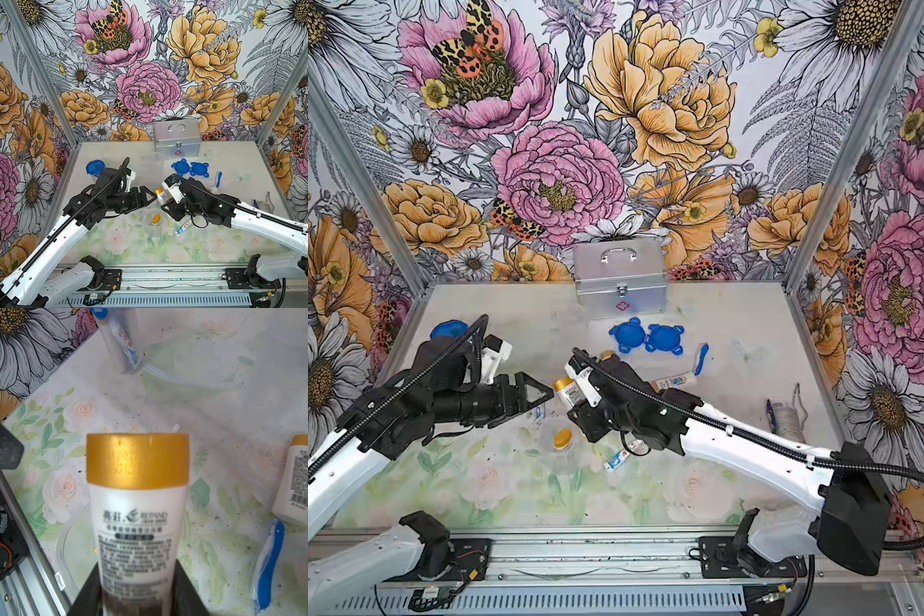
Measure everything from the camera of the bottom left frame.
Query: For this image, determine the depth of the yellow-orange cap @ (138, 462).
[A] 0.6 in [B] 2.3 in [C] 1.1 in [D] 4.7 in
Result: B
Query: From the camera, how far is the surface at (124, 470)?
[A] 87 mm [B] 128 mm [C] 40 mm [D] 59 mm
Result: D
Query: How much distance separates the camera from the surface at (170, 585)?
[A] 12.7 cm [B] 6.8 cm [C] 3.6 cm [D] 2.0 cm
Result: B
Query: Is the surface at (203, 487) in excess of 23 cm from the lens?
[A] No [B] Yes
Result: B
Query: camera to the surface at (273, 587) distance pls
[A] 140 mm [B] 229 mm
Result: B
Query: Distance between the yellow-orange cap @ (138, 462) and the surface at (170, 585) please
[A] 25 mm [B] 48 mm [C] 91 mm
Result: B
